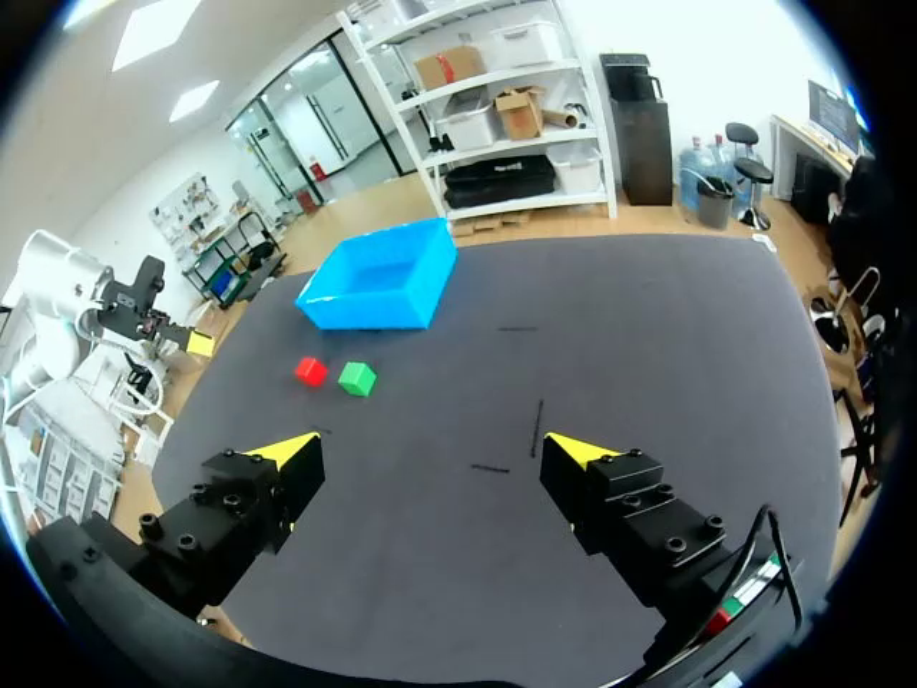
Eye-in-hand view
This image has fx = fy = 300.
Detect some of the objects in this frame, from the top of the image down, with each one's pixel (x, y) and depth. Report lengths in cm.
1. cardboard box: [519, 109], 117.8 cm
2. black cabinet: [642, 126], 110.0 cm
3. white metal shelf: [552, 135], 126.3 cm
4. black bag: [482, 182], 173.9 cm
5. white metal shelf: [558, 198], 157.8 cm
6. cardboard box: [487, 222], 186.0 cm
7. cardboard box: [459, 228], 196.9 cm
8. blue plastic bin: [397, 277], 51.1 cm
9. red cube: [311, 371], 40.0 cm
10. green cube: [357, 379], 35.1 cm

